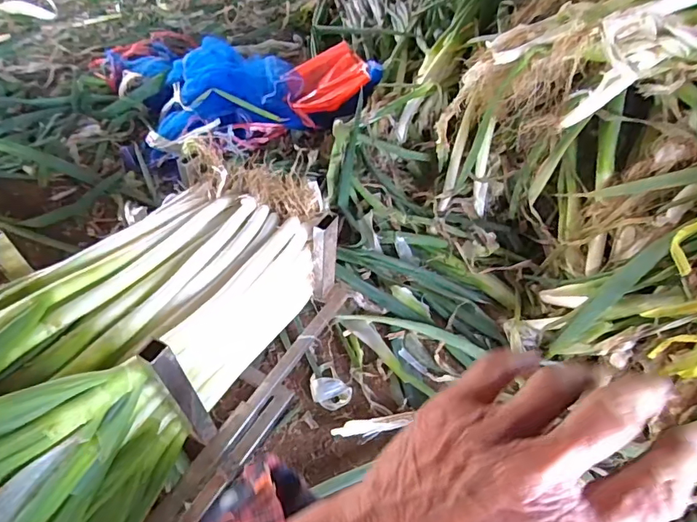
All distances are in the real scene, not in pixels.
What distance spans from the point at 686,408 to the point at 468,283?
43.7 centimetres

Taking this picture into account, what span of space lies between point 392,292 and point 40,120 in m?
1.02

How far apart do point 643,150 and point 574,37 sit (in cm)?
24.4

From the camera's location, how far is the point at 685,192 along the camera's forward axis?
0.74 meters

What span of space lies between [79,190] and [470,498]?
123.2cm

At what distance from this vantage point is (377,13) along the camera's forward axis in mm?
1524

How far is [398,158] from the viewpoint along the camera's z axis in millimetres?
1177

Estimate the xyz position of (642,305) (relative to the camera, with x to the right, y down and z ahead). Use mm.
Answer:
(484, 73, 792)

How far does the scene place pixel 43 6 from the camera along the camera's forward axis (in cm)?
152.2

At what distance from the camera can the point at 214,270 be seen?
0.65m

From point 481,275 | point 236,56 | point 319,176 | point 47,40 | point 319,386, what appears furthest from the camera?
point 47,40

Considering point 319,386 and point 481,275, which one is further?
point 481,275

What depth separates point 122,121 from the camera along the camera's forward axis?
1.28 meters

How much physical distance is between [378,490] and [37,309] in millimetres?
463

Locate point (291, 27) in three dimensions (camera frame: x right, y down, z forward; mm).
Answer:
(-194, -798, 1646)

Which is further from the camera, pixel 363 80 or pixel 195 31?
pixel 195 31

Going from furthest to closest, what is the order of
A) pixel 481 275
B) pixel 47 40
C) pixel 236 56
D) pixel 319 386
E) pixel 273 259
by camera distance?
pixel 47 40
pixel 236 56
pixel 481 275
pixel 319 386
pixel 273 259

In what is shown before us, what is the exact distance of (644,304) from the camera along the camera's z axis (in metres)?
0.79

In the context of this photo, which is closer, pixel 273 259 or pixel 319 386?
pixel 273 259

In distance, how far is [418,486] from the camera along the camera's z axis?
196mm

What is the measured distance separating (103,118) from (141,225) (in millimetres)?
773

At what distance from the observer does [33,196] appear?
1.13 m

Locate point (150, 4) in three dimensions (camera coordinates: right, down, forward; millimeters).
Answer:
(-645, -835, 1566)
